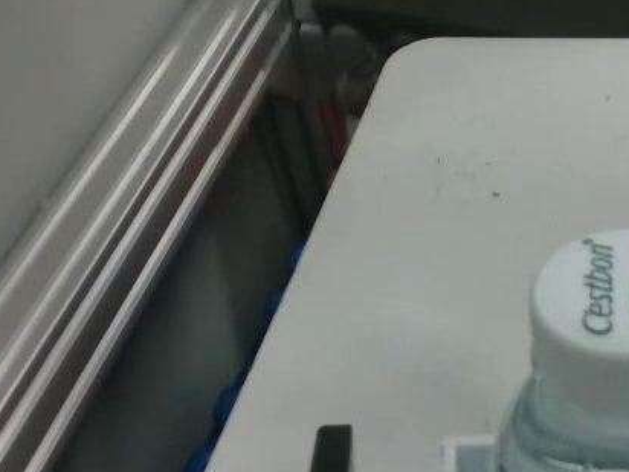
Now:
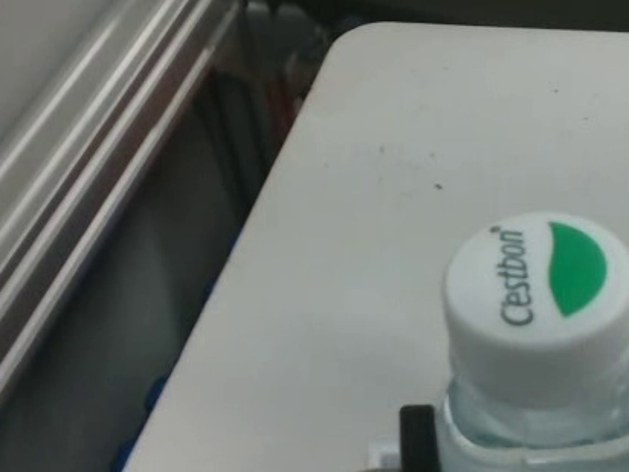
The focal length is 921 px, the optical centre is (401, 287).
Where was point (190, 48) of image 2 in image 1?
[247, 70]
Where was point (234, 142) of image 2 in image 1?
[289, 160]
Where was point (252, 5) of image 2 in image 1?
[305, 26]
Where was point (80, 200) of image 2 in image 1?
[149, 219]
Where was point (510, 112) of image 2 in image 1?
[563, 120]
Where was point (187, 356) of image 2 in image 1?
[260, 363]
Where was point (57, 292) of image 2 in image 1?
[130, 307]
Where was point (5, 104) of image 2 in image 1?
[76, 130]
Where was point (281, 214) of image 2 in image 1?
[344, 226]
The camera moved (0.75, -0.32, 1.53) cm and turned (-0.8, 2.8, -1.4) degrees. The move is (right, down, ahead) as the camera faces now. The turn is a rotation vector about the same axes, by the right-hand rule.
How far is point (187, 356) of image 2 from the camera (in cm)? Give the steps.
Same point in image 1: (260, 363)
Lens distortion: small
Corrected for the turn = (260, 363) rotated by (0.8, -2.8, 1.4) degrees = (212, 347)
Disparity in x = 212 − 187 = 25 px
Pixels from centre = 212 − 401 = -189 px
Depth = (focal length × move right − pixels from centre × move ahead) / disparity = (921 × 0.75 − (-189) × 1.53) / 25 = (690.75 − (-289.17)) / 25 = 979.92 / 25 = 39.2 cm
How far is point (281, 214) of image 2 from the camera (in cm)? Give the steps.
Same point in image 1: (344, 226)
Lens distortion: small
Corrected for the turn = (344, 226) rotated by (0.8, -2.8, 1.4) degrees = (300, 211)
Disparity in x = 300 − 281 = 19 px
Pixels from centre = 300 − 401 = -101 px
Depth = (focal length × move right − pixels from centre × move ahead) / disparity = (921 × 0.75 − (-101) × 1.53) / 19 = (690.75 − (-154.53)) / 19 = 845.28 / 19 = 44.5 cm
